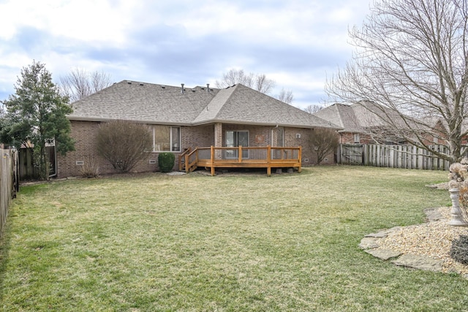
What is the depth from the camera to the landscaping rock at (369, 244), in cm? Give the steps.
Edge pixels: (358, 245), (377, 245)
Actual span across the view ≈ 27.5 cm
Span in the image = 377 − 358 = 19 px
Focal length ≈ 290 px
Distance from the camera = focal length × actual span / span in the image = 290 × 27.5 / 19 = 419.7 cm
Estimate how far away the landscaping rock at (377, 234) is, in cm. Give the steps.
Edge pixels: (364, 237), (388, 231)
Actual span across the view ≈ 39.5 cm
Span in the image = √((388 − 364)² + (237 − 231)²) = 25 px
Distance from the camera = focal length × actual span / span in the image = 290 × 39.5 / 25 = 458.2 cm
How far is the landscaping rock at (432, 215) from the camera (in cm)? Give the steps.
Edge pixels: (424, 215), (441, 215)
Actual span across the view ≈ 31.8 cm
Span in the image = 441 − 424 = 17 px
Distance from the camera = focal length × actual span / span in the image = 290 × 31.8 / 17 = 542.5 cm
